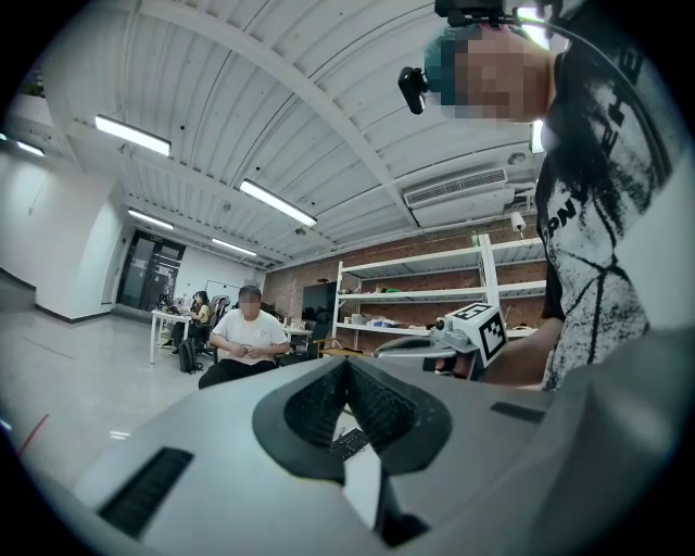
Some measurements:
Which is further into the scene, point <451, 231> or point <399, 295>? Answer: Point <451, 231>, by depth.
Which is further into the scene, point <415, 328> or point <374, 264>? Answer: Point <374, 264>, by depth.
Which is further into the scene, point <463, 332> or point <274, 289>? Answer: Point <274, 289>, by depth.
